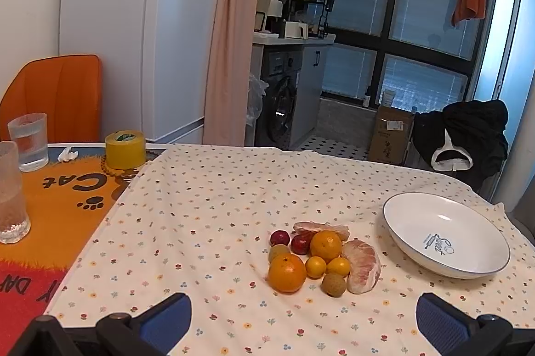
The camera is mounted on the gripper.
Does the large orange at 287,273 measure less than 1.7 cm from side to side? nope
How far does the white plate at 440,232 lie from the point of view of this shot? Close to 52.3 cm.
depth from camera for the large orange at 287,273 Estimated at 36.0 cm.
